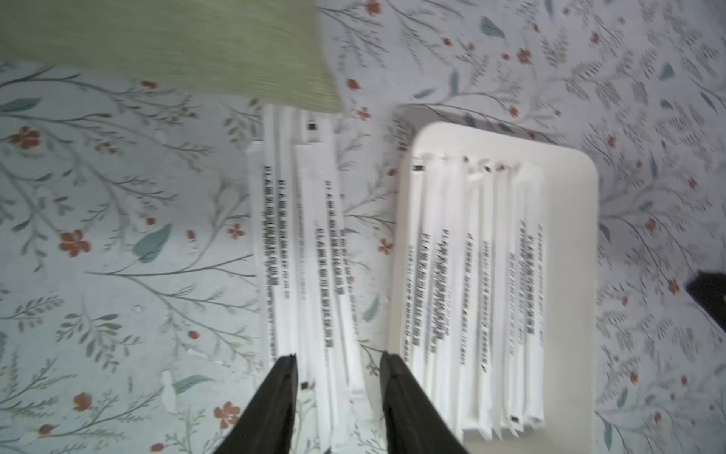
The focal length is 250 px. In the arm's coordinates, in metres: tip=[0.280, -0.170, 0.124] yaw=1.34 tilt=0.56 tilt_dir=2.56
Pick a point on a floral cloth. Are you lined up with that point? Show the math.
Floral cloth: pixel (129, 316)
Going straight down, the gripper lands at: (316, 298)
Offset right in the image ~ -0.133 m
Offset up in the image ~ -0.006 m
Image right, in the arm's axes = (cos(yaw), sin(yaw)) = (cos(1.34), sin(1.34)) = (0.229, 0.973)
Image up, in the arm's axes = (-sin(yaw), cos(yaw)) = (-0.973, 0.229)
Move = offset right * image right + offset up * image up = -0.133 * (0.229, 0.973) + (-0.006) * (-0.973, 0.229) = (-0.025, -0.131) m
Target = tip + move = (0.280, -0.170) + (-0.025, -0.131) = (0.255, -0.301) m
Distance to move = sqrt((-0.025)**2 + (-0.131)**2) = 0.133 m
Lined up (within 0.02 m)? 0.133 >= 0.02, so no
